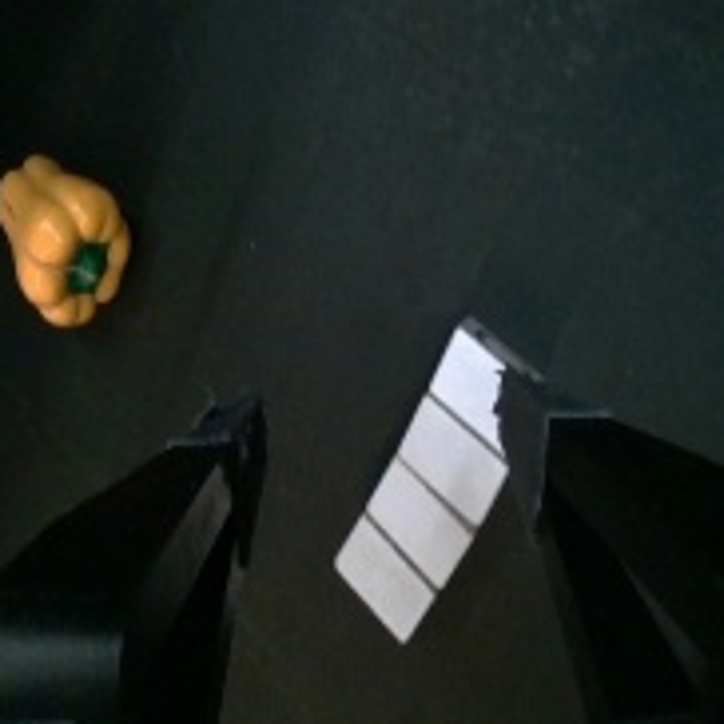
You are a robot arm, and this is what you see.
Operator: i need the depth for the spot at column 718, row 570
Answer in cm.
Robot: 7.6 cm
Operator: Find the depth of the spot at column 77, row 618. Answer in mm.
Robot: 72 mm
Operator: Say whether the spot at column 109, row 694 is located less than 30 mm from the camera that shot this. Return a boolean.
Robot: false
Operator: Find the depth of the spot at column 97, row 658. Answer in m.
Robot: 0.070 m
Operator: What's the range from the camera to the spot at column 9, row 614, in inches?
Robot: 2.8 in
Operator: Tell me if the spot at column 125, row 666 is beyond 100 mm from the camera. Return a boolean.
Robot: false
